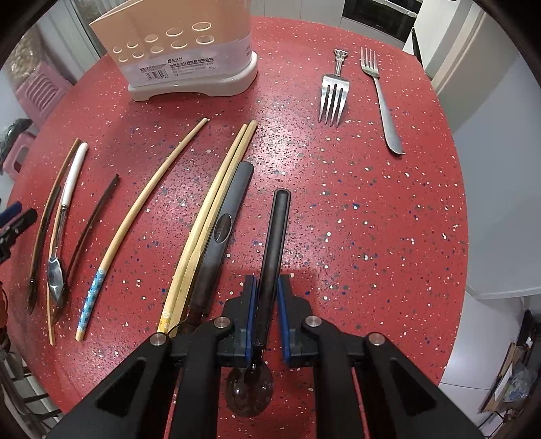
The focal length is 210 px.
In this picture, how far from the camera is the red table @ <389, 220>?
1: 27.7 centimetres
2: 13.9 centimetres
2
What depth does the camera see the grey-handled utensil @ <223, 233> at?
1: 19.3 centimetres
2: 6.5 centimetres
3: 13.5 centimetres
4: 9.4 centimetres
3
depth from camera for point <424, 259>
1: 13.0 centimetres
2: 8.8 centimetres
1
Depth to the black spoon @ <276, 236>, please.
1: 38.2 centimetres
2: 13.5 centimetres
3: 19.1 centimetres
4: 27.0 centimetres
2
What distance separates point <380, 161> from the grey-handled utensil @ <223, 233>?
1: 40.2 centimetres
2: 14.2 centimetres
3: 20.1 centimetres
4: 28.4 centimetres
2
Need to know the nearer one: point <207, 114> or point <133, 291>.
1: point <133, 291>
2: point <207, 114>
1
